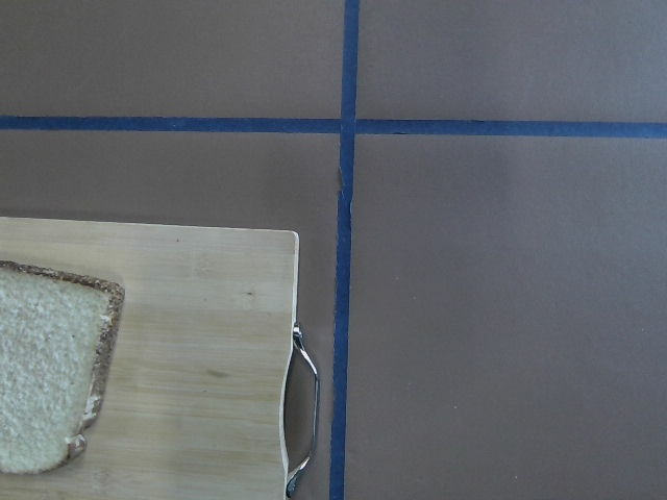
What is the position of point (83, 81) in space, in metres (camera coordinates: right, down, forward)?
(-0.181, -0.120, 0.347)

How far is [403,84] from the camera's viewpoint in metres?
0.334

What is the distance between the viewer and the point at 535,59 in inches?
12.93

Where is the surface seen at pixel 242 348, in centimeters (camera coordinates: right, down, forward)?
(-6.2, 6.7, 32.5)

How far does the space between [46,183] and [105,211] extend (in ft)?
0.161

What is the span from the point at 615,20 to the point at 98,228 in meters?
0.381

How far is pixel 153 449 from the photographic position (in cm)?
32.7

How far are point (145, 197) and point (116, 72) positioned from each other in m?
0.093

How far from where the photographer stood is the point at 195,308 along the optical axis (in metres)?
0.327

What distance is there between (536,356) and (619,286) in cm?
7.3

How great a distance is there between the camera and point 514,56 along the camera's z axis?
1.080 feet

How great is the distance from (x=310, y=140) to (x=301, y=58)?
5.7cm

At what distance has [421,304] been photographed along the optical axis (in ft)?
1.090

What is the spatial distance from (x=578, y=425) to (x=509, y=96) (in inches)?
9.00

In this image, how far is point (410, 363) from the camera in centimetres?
33.2

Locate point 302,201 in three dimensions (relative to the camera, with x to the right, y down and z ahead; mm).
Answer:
(-22, -33, 337)

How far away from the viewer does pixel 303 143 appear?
13.28 inches

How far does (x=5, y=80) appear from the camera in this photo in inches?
13.80
